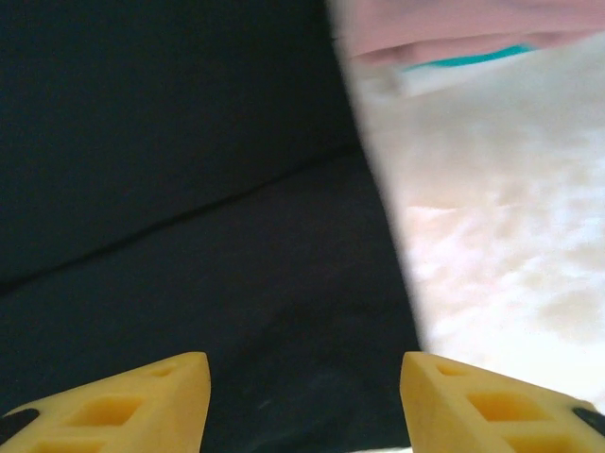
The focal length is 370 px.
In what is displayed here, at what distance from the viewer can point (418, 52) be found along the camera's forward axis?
0.13 metres

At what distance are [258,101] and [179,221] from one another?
0.233 ft

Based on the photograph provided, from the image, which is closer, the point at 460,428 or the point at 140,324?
the point at 460,428

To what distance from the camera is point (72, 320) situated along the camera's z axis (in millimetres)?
187

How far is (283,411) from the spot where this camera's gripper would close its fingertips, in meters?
0.11

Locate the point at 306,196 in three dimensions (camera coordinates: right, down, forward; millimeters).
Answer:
(2, -17, 183)

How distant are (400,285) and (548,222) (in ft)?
0.26

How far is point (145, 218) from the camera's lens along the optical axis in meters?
0.19

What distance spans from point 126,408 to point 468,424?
6.2 centimetres

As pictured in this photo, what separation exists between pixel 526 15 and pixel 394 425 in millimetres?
181

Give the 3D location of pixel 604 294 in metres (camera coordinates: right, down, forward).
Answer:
(0.148, 0.032, 0.181)

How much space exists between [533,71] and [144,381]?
0.21 m

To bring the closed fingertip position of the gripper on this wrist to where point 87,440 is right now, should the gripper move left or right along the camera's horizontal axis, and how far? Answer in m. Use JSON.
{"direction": "left", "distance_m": 0.034}

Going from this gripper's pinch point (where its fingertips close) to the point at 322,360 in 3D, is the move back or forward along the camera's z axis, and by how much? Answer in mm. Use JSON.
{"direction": "forward", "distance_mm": 93}

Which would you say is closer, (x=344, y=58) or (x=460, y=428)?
(x=460, y=428)

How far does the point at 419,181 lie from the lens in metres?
0.18

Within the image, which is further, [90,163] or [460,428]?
[90,163]

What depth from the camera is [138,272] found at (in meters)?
0.19

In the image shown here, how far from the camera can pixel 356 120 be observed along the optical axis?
18.1 cm

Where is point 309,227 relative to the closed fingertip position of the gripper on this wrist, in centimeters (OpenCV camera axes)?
(0.3, -3.7, 9.0)

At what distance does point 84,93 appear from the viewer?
0.602 ft

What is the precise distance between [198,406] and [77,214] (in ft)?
0.47

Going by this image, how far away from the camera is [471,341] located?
0.18m

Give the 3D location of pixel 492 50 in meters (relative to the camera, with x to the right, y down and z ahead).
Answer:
(0.067, -0.064, 0.130)

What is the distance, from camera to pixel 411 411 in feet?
0.28
